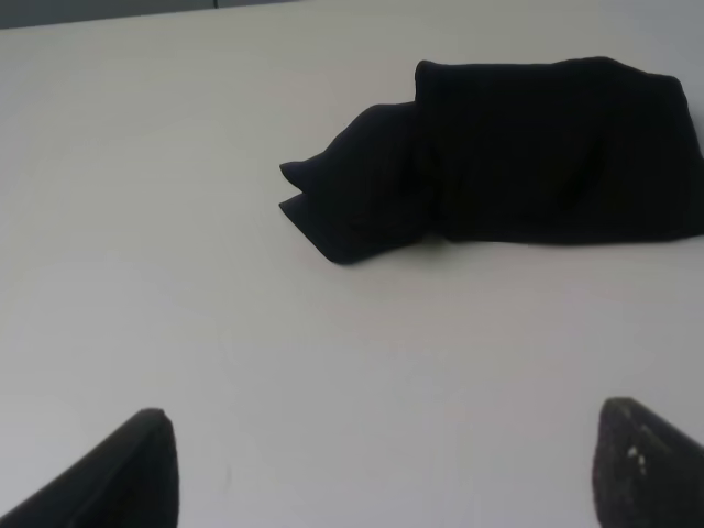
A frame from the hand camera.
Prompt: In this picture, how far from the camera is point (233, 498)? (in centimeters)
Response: about 38.6 cm

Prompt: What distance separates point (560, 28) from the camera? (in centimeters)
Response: about 63.9 cm

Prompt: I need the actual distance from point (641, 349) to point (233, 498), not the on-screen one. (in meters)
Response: about 0.274 m

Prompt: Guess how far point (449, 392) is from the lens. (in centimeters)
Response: about 42.8 cm

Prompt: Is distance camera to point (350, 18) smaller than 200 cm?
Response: yes

